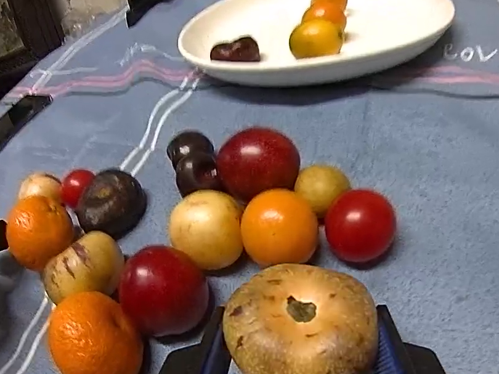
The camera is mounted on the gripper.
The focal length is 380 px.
grip width for the red fruit at pixel x=361, y=222:
3.0 centimeters.
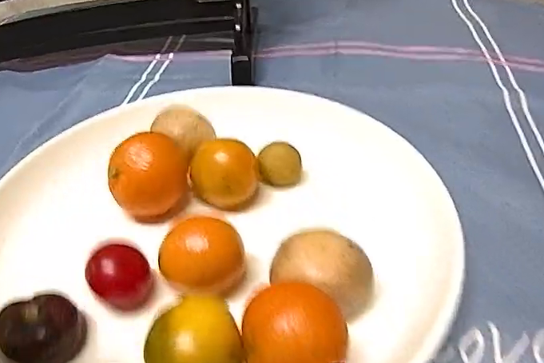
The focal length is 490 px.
grip width for the cherry tomato at pixel x=119, y=274:
3.3 centimeters.
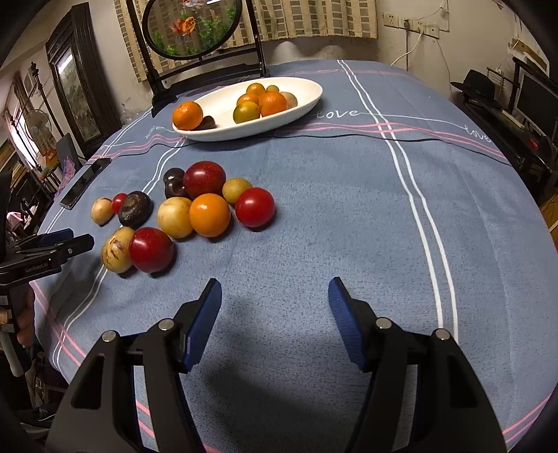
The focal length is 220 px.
grip width for the red tomato at pixel x=254, y=208:
2.9 centimeters.
